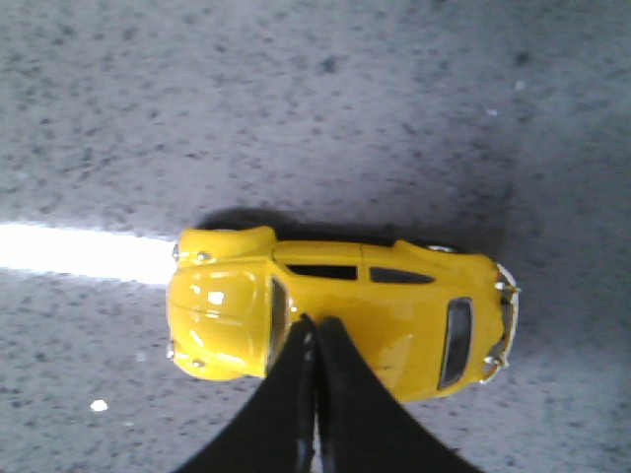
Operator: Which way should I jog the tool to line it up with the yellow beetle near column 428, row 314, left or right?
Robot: right
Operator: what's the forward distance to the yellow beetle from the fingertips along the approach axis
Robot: about 1.1 cm
